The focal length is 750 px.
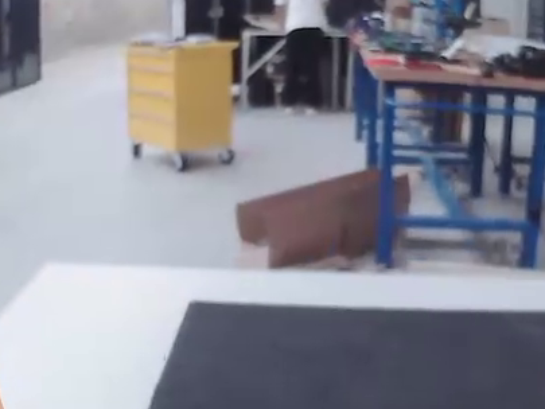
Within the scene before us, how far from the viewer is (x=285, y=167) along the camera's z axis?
16.875 feet

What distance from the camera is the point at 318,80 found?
24.683ft

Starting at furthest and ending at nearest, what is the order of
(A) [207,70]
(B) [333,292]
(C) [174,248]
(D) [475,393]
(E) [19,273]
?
(A) [207,70]
(C) [174,248]
(E) [19,273]
(B) [333,292]
(D) [475,393]

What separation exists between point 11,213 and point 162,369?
11.645ft

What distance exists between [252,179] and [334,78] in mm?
3001

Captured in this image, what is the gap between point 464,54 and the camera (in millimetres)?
3407

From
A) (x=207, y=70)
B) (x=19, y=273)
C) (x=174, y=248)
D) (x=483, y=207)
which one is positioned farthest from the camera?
(x=207, y=70)

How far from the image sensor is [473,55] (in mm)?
3334

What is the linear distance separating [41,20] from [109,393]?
8.29 m

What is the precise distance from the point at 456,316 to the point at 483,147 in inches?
144.93

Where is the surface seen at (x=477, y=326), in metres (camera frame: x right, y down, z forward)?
(0.268, 0.158, 0.934)

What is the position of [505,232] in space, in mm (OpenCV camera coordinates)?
(1139, 127, 3497)

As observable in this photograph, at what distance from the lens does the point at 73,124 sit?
6743 mm

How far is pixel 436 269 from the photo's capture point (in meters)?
3.07

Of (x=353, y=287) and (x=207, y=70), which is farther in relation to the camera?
(x=207, y=70)

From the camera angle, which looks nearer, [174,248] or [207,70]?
[174,248]

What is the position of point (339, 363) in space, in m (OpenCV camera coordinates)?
(0.077, 0.183, 0.840)

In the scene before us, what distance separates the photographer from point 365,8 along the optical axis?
8.16m

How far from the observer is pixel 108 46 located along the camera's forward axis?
897.4 centimetres

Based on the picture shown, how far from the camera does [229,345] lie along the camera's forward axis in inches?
34.74

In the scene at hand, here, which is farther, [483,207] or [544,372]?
[483,207]

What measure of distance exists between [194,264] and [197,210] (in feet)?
2.81

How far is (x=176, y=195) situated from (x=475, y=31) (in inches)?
79.01
